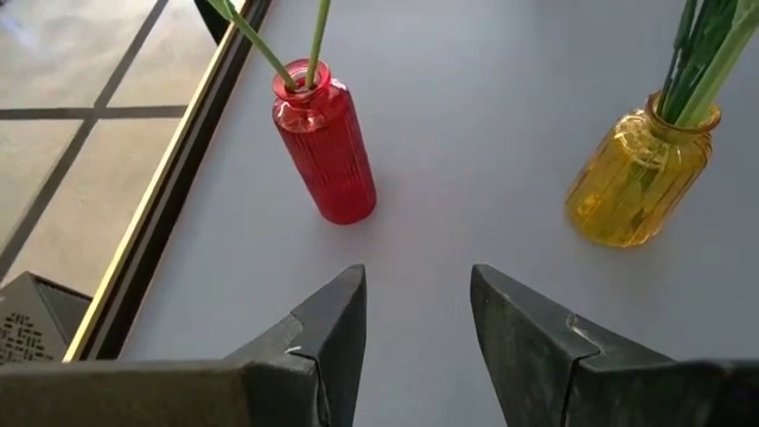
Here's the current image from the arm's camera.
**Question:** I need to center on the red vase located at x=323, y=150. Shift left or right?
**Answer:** left

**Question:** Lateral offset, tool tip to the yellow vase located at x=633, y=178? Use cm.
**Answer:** right: 14.5 centimeters

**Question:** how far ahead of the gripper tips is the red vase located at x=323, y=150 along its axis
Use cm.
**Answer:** 14.8 centimeters

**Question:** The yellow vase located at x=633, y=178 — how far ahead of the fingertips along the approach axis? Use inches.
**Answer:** 5.3 inches

